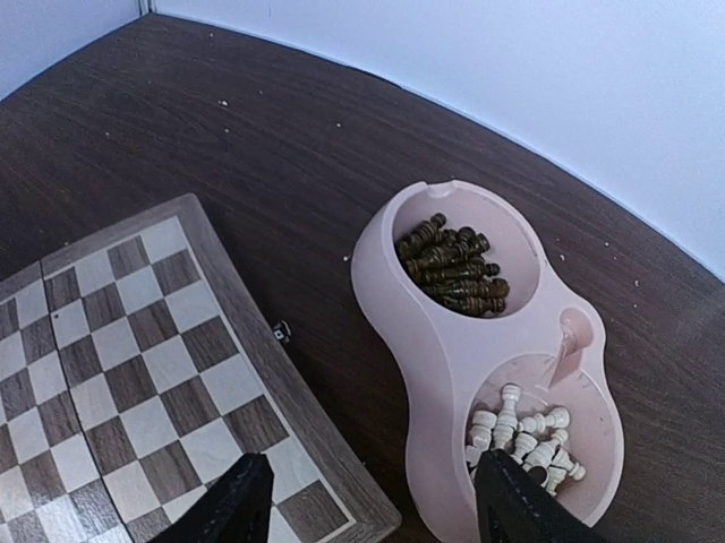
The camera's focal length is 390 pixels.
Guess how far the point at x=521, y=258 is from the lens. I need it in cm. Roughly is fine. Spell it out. Thirty centimetres.
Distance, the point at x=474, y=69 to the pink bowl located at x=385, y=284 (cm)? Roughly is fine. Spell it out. Thirty-five centimetres.
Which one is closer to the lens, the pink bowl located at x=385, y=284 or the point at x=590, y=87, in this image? The pink bowl located at x=385, y=284.
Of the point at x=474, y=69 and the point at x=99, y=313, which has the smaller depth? The point at x=99, y=313.
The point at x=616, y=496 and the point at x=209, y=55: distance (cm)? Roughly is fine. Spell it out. Sixty-nine centimetres.
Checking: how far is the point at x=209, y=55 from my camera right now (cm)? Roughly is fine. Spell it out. Forty-six centimetres.
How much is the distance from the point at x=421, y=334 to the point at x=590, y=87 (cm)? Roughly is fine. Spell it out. Thirty-nine centimetres.
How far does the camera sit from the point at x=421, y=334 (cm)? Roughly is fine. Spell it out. Twenty-four centimetres.
